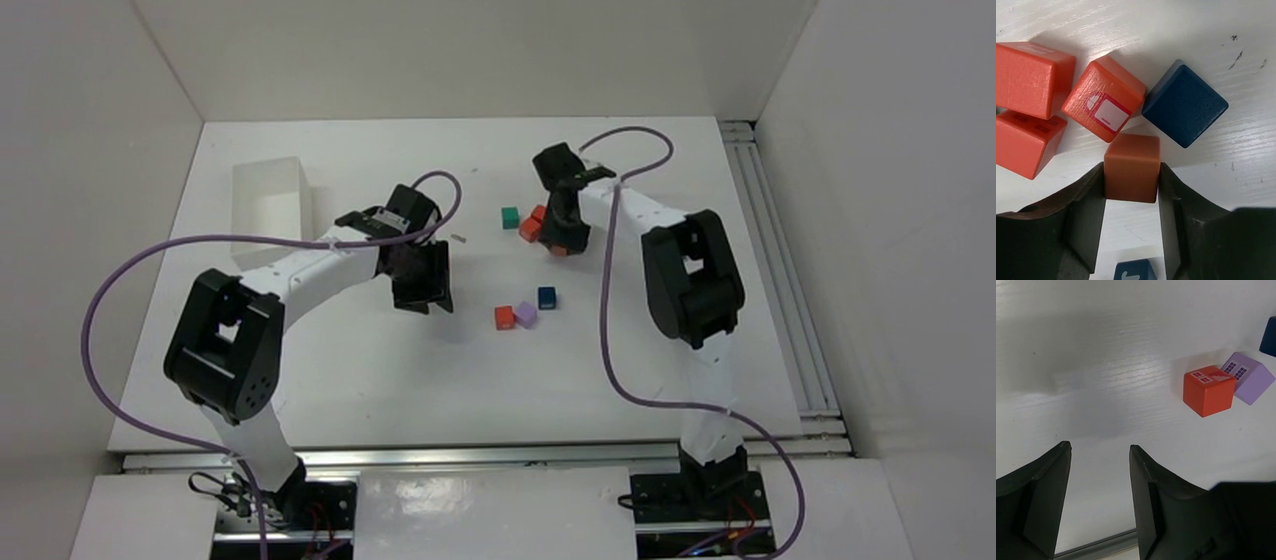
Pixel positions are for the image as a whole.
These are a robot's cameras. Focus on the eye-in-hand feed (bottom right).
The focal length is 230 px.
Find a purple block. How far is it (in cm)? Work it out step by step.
Position in the image: (1248, 377)
Edge pixels: (1227, 360), (1263, 393)
Span in pixels = √((1263 - 1227)² + (393 - 360)²) = 49 px
Physical span ≈ 4.2 cm
Distance = focal length × physical span / span in pixels = 230 × 4.2 / 49 = 19.7 cm
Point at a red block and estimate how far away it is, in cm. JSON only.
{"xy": [1208, 389], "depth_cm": 17.8}
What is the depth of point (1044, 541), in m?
0.093
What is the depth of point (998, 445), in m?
0.182
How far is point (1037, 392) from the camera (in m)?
0.168
